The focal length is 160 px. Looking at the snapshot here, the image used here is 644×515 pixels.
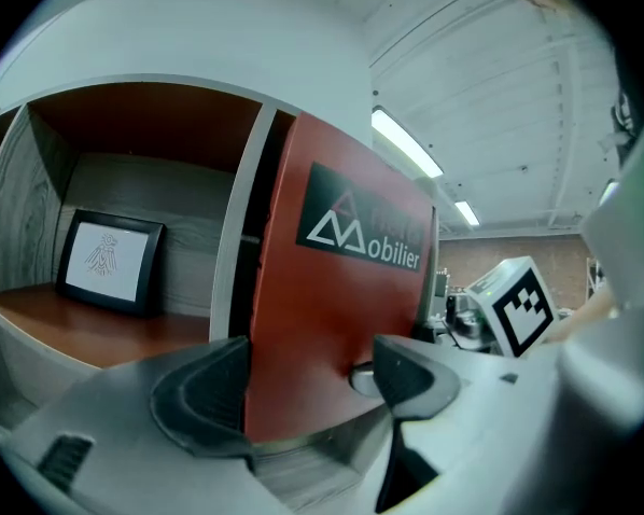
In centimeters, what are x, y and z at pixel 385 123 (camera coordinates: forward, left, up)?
(116.6, -57.4, 119.0)

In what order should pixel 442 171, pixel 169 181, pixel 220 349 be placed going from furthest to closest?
pixel 442 171
pixel 169 181
pixel 220 349

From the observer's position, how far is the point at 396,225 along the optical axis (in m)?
0.151

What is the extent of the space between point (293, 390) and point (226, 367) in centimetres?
5.4

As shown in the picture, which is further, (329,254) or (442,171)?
(442,171)

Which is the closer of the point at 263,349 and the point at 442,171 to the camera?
the point at 263,349

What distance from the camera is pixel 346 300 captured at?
122 millimetres

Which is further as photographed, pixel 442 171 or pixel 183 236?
pixel 442 171

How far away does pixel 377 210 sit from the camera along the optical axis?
0.136 metres

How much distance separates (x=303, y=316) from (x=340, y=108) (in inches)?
17.82

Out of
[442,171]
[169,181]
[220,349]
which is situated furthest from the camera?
[442,171]

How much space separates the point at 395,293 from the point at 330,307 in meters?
0.080

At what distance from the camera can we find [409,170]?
7.625 feet

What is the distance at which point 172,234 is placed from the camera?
6.57 inches

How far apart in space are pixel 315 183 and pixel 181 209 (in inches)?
7.69

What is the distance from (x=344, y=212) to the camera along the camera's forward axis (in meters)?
0.118

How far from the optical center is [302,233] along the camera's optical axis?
10.2 centimetres

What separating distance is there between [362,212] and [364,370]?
0.439 feet

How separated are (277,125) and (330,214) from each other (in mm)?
95

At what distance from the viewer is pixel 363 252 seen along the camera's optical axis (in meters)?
0.129

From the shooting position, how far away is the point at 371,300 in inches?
5.39

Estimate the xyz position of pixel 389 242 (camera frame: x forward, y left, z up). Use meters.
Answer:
(0.146, -0.063, 0.014)

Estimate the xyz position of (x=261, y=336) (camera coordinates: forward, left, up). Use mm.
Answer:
(90, 37, -49)
